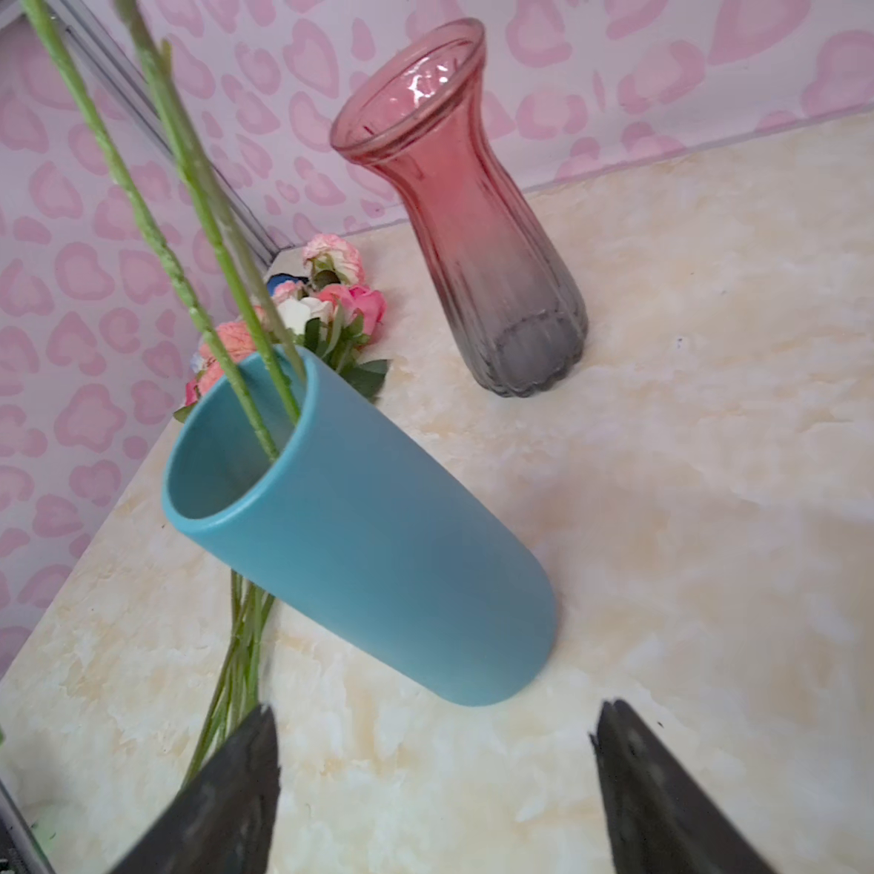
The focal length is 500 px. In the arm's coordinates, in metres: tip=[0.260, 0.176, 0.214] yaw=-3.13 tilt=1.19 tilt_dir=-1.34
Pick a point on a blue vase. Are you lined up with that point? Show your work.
Blue vase: pixel (358, 531)
Spot straight below the gripper: (640, 809)
Error right in the image: about -0.044 m
Error up in the image: about 0.067 m
Image right, in the arm's axes = (cos(yaw), sin(yaw)) = (cos(-3.13), sin(-3.13)) = (-1.000, -0.012)
Image up, in the arm's axes = (-sin(yaw), cos(yaw)) = (0.012, -1.000)
Move = error right * image right + error up * image up = -0.044 * (-1.000, -0.012) + 0.067 * (0.012, -1.000) = (0.045, -0.066) m
New position = tip + move = (0.260, 0.176) + (0.045, -0.066) = (0.305, 0.110) m
Distance to move = sqrt(0.045^2 + (-0.066)^2) = 0.080 m
Lined up (within 0.02 m)? 0.080 >= 0.02, so no
